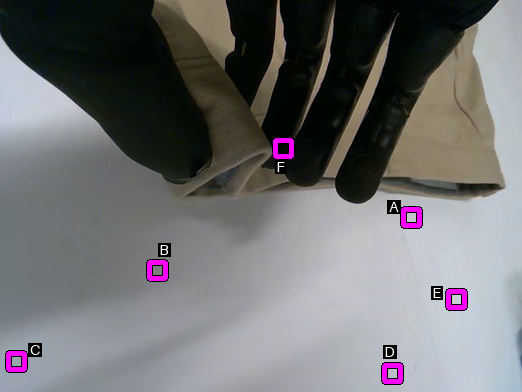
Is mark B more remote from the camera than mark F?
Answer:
Yes
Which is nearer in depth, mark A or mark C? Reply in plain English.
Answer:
Mark C, I think.
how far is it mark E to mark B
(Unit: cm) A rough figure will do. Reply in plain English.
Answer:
Roughly 26 centimeters in a straight line.
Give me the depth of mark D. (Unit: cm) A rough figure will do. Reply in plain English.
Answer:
Maybe 23 centimeters.
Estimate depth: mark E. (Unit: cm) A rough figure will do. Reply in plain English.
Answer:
It's about 29 centimeters away.
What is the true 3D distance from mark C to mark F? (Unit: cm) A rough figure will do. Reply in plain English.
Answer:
Around 15 centimeters, point to point.
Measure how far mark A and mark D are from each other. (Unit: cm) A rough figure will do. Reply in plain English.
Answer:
Roughly 12 centimeters in a straight line.
